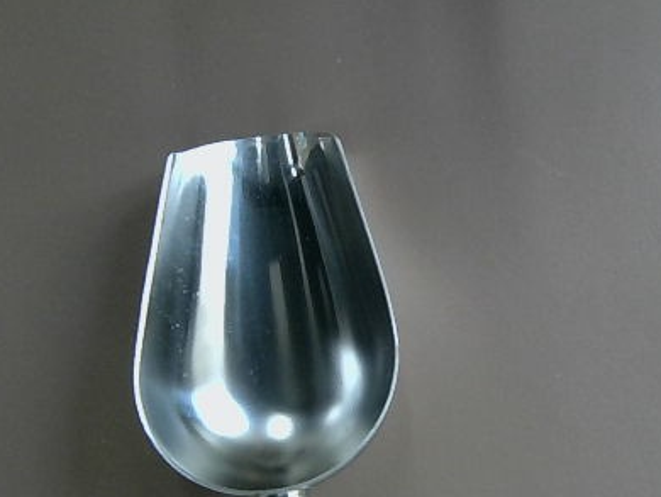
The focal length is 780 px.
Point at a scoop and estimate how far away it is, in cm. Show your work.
Location: (268, 350)
Edge pixels: (138, 408), (368, 439)
Size in pixels = √((368 − 138)² + (439 − 408)²) = 232 px
Physical size ≈ 8.2 cm
Distance from the camera = focal length × physical size ÷ size in pixels = 780 × 8.2 ÷ 232 = 27.6 cm
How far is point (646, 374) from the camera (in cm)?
31.4
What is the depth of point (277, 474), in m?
0.277
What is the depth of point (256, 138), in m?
0.313
